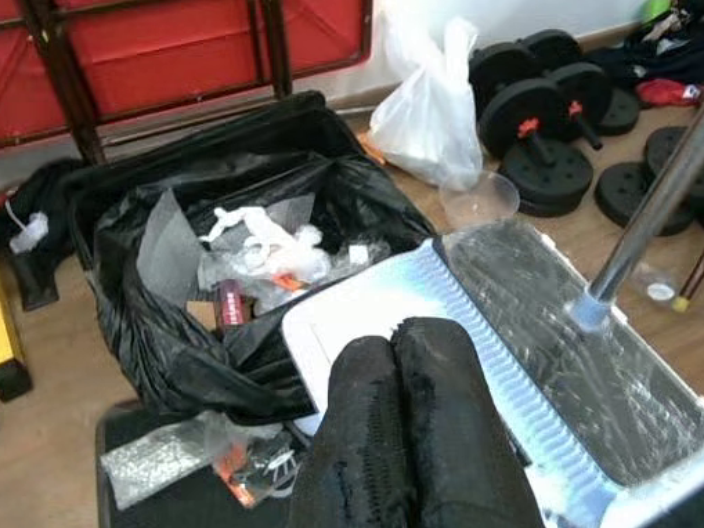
Input: Checking: how far is the open black trash bag near (194, 326) from my camera right now?
Output: 764 mm
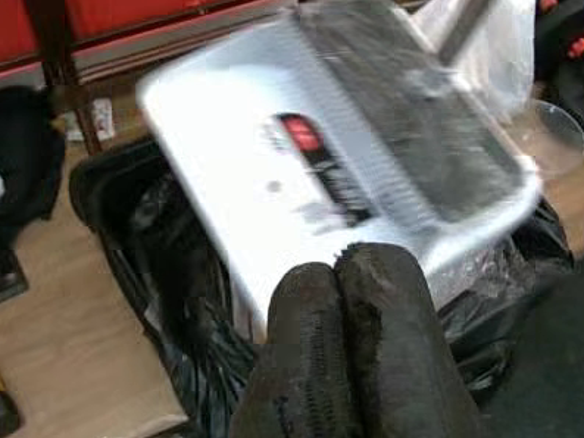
Input: Checking: how far is the dustpan near (344, 141) from my camera right now?
Output: 477 mm
